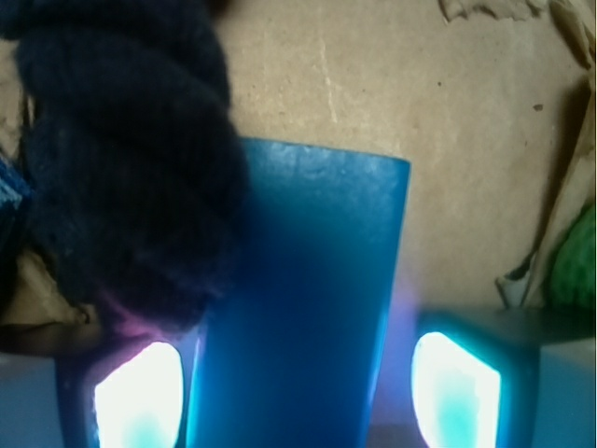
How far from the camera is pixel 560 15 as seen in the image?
0.06 meters

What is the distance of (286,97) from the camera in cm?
6.7

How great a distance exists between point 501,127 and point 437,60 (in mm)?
21

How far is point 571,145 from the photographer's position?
0.07 m

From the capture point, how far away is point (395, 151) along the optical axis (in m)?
0.07

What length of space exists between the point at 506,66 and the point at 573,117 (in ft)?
0.07

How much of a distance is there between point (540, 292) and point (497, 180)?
0.03m

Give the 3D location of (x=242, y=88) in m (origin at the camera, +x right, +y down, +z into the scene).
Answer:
(-0.009, -0.031, 0.067)

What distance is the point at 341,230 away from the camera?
53 millimetres

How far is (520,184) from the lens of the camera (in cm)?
6.8

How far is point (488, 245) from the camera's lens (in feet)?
0.23

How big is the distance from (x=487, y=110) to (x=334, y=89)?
0.04 meters

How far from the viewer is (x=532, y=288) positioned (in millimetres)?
70

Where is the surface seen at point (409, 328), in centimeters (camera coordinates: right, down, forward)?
(3.0, 2.3, 7.2)

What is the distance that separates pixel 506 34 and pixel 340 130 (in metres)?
0.05

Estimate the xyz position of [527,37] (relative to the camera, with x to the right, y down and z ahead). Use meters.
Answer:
(0.058, -0.045, 0.065)

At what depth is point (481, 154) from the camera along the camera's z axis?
0.07 meters

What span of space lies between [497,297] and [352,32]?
2.75 inches
